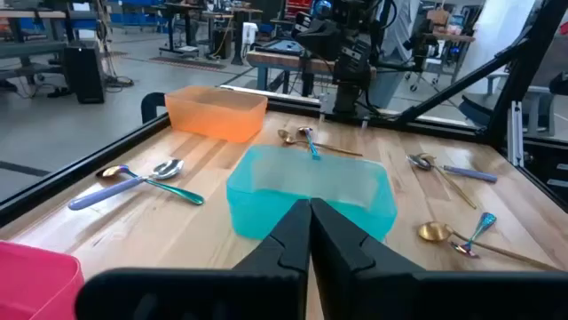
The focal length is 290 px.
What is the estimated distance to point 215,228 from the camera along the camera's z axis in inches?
13.62

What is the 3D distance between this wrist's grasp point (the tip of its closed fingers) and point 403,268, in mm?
53

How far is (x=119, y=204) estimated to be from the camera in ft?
1.206

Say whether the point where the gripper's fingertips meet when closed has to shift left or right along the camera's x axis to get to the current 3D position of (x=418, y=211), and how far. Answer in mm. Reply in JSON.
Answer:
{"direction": "right", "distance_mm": 185}

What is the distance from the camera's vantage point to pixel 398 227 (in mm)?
384

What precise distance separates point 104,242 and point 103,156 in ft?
0.622

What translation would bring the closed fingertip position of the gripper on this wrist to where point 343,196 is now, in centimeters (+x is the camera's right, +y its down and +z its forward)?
(7.7, 3.3, 32.3)

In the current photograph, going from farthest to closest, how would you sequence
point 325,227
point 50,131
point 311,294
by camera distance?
point 50,131 → point 311,294 → point 325,227

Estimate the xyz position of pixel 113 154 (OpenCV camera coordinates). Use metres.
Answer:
(-0.281, -0.013, 0.464)

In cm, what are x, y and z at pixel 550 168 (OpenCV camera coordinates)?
(62.5, 1.4, 67.1)

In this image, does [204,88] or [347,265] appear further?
[204,88]

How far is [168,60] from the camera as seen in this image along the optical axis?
16.868ft

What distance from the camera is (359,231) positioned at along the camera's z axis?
0.076 m

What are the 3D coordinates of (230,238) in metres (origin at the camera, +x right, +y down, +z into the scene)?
(-0.065, 0.089, 0.335)

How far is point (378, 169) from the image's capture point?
1.287ft

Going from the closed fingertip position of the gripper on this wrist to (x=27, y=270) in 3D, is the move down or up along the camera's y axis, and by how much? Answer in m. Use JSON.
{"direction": "down", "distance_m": 0.063}

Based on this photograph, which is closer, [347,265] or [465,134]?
[347,265]

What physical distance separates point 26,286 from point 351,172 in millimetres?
365

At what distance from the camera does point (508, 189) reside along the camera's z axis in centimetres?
50.5

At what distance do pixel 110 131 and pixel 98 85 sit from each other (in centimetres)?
98.4

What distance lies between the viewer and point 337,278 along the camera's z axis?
6.9cm

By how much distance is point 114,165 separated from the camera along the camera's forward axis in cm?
44.6

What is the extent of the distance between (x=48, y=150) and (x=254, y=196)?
2.525m

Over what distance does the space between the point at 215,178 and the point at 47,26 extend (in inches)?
170.64

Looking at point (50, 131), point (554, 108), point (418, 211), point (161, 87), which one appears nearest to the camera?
point (418, 211)

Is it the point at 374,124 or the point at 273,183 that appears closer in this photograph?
the point at 273,183

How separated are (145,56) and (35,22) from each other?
2.019 meters
